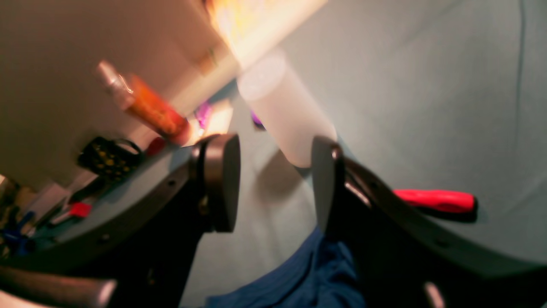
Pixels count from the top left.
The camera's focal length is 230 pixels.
- Work out how far point (x=343, y=124) is from the camera's viewpoint.
- Point (x=343, y=124) lies at roughly 320 mm from the camera.
- Which of these is closer to the viewer: point (x=241, y=220) or point (x=521, y=239)?
- From the camera's viewpoint, the closer of point (x=241, y=220) and point (x=521, y=239) is point (x=521, y=239).
- Point (x=457, y=49) is less than 410 mm from camera, true? True or false?
- true
- How far away from the viewer does point (x=248, y=163) sit?
- The range from the camera to point (x=248, y=163) is 374 mm.
- distance camera point (x=384, y=72)
- The distance between the lens and point (x=384, y=72) is 323 mm.
- Let me check the distance from point (x=241, y=220) to point (x=521, y=239).
- Going straight from point (x=241, y=220) to point (x=521, y=239) covers 291 mm.
